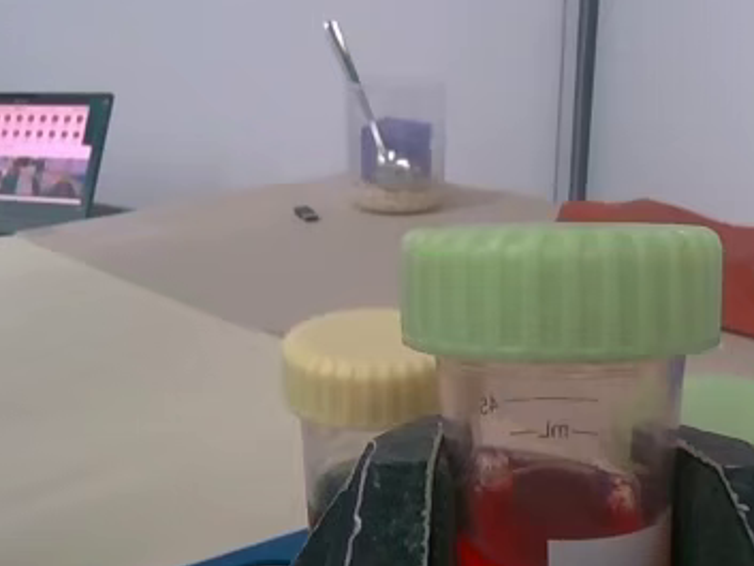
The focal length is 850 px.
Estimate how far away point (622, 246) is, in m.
0.075
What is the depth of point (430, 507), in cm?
7.4
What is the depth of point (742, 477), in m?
0.079
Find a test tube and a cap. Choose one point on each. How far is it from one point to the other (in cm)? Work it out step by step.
Test tube: at (560, 332), depth ≈ 7.4 cm
Cap: at (550, 291), depth ≈ 7.4 cm
Offset across the image ≈ 0.4 cm
Depth offset = 7.4 − 7.4 = 0.0 cm
Distance = √(offset across the image² + depth offset²) = √(0.4² + 0.0²) = 0.4 cm
